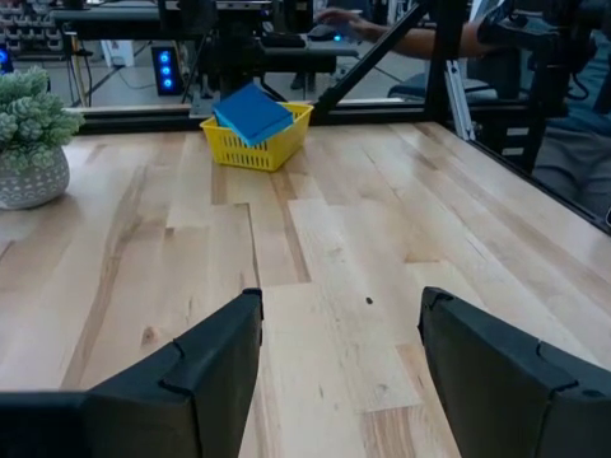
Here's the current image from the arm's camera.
For this image, determine the depth of the surface at (485, 346).
Answer: about 7.4 cm
From where the camera is, is the surface at (64, 192) the more distant one compared to the surface at (550, 327)? Yes or no?
Answer: yes
If you measured from the camera, would the surface at (299, 29) or the surface at (70, 55) be closer?
Answer: the surface at (299, 29)
